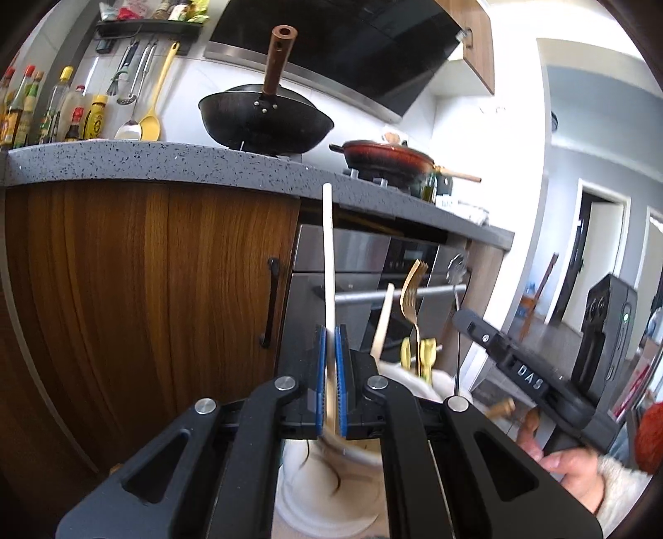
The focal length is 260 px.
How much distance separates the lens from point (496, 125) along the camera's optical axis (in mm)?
907

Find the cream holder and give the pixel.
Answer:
[332, 481]

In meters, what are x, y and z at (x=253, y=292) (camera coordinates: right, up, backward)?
(-0.110, -0.030, -0.364)

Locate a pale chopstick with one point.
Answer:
(328, 265)

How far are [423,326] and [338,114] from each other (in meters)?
0.868

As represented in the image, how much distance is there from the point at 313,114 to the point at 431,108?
1.101m

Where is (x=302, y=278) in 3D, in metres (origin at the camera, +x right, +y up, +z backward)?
(-0.041, -0.010, -0.404)

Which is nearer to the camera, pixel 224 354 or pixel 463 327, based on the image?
pixel 463 327

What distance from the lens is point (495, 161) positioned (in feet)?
3.109

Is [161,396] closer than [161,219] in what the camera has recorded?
No

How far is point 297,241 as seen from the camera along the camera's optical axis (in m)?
0.379

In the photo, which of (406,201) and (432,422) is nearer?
(432,422)

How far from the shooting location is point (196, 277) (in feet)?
1.012

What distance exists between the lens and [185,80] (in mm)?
558

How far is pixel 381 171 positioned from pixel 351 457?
766 mm

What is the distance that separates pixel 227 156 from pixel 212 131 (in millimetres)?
356

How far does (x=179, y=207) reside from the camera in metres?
0.266

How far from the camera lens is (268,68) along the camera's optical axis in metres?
0.296

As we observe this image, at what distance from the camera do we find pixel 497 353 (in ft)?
0.466
